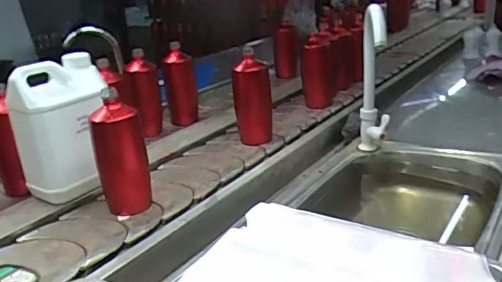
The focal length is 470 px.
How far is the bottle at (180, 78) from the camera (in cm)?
130.7
